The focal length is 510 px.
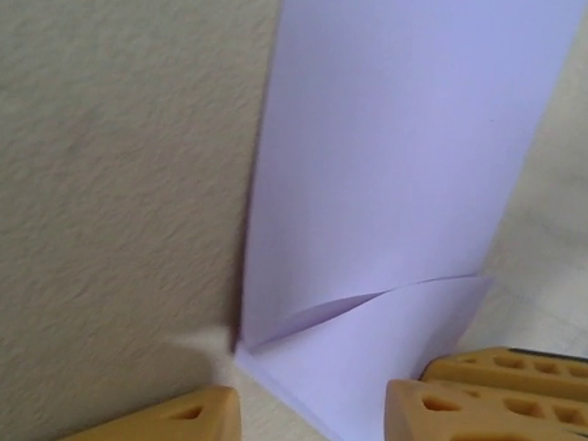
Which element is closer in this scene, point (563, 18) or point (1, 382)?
point (1, 382)

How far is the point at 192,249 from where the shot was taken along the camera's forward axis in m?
0.08

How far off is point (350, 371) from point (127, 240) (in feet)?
0.26

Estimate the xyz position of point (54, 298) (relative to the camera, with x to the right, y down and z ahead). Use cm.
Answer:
(-3.1, 1.0, 6.5)

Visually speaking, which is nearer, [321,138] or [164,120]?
[164,120]

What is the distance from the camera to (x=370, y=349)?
131 mm

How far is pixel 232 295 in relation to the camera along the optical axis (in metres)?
0.09

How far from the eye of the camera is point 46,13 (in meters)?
0.05

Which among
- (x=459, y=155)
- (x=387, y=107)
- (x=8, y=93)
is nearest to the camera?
(x=8, y=93)

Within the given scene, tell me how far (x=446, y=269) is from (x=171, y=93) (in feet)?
0.34

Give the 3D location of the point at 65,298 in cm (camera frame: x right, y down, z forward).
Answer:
(-3.0, 1.0, 6.6)

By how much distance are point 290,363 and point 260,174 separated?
1.87 inches

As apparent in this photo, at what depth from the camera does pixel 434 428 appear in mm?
71

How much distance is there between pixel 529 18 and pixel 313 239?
7.9cm

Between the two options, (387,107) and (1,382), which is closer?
(1,382)

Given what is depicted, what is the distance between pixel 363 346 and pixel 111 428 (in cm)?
6.9

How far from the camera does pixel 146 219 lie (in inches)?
2.75

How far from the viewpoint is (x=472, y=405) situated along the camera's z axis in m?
0.08

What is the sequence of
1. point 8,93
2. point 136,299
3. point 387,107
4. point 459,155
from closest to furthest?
point 8,93 → point 136,299 → point 387,107 → point 459,155

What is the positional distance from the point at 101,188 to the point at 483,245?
126 mm

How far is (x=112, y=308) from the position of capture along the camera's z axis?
0.07 m

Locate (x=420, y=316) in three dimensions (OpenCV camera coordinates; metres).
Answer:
(0.036, 0.027, 0.142)

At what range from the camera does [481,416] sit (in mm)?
74
